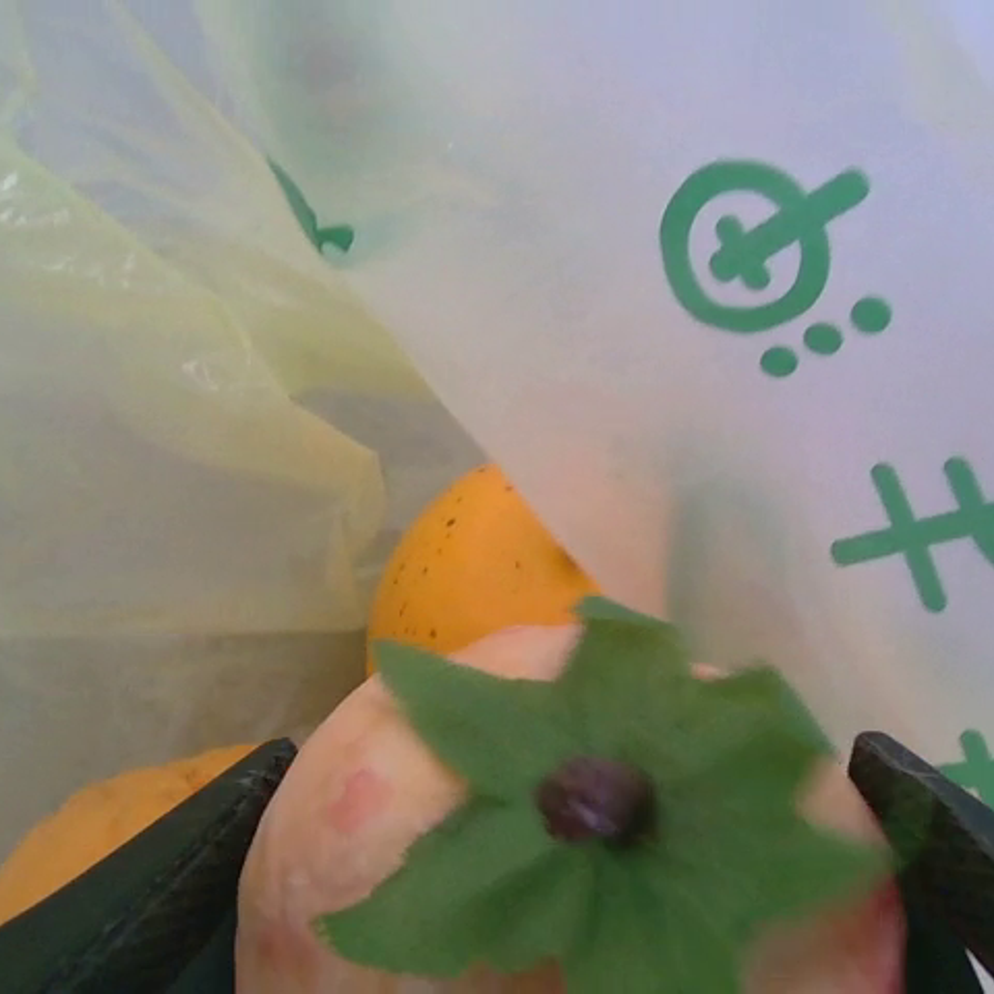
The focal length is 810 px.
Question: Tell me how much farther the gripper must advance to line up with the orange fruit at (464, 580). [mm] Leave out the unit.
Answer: 50

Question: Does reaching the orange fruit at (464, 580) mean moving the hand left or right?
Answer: left

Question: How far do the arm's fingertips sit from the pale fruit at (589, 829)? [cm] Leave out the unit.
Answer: 2.5

